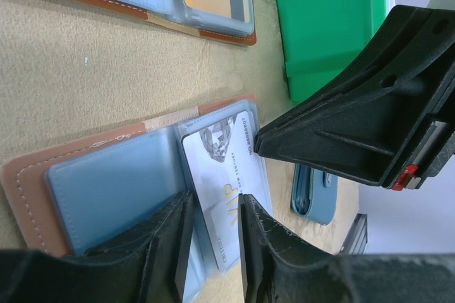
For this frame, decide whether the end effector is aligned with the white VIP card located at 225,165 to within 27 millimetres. yep
